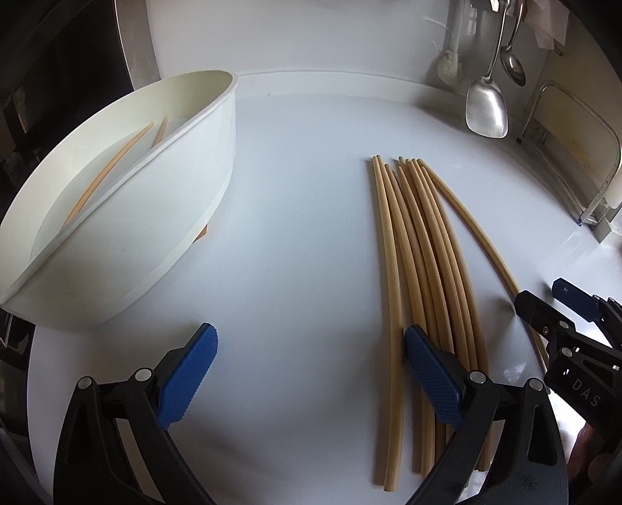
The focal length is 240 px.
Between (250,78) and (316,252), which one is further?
(250,78)

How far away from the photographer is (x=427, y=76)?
0.268m

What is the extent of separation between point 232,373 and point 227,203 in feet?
0.396

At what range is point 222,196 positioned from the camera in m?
0.158

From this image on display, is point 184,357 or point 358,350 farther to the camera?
point 358,350

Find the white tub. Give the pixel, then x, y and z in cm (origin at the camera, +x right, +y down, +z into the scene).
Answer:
[128, 217], at (-7.5, -1.8, 7.7)

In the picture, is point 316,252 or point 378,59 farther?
point 378,59

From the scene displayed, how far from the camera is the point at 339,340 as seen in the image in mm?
115

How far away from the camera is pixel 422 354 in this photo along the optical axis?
0.090m

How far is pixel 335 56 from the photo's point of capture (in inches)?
10.29

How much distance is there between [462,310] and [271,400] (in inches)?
4.55

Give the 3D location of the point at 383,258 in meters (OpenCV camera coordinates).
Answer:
(0.045, -0.001, 0.143)

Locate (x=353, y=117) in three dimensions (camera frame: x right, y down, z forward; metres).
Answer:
(0.053, -0.177, 0.256)

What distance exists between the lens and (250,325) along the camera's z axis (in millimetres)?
119

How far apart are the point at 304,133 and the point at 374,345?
0.704 feet

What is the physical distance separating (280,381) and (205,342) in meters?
0.040

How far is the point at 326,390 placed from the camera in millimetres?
101

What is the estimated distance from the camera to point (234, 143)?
0.514 ft
